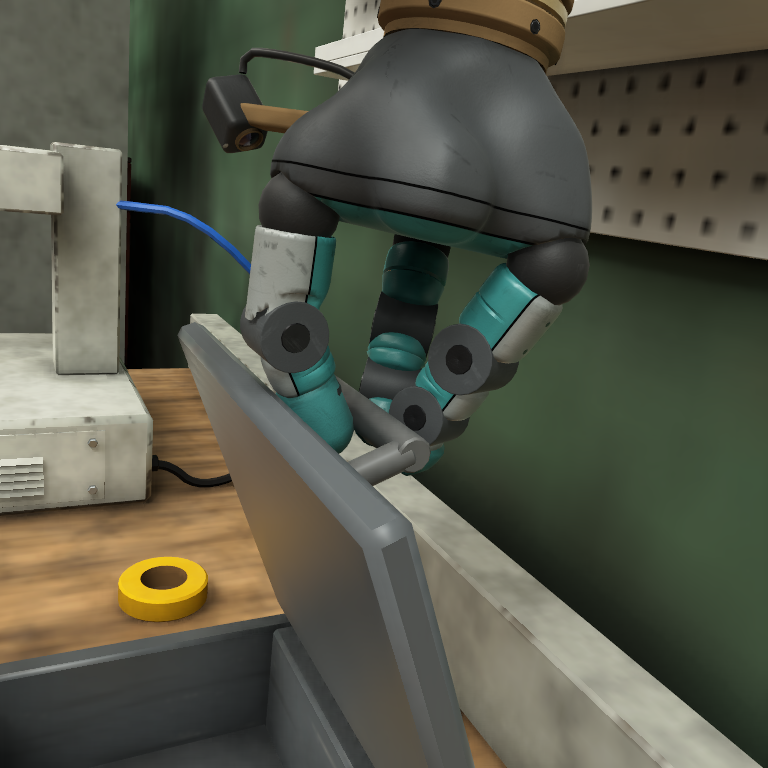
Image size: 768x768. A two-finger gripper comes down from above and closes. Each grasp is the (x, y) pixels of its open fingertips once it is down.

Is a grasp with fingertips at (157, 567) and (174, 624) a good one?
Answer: Yes

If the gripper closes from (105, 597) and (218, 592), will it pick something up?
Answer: Yes

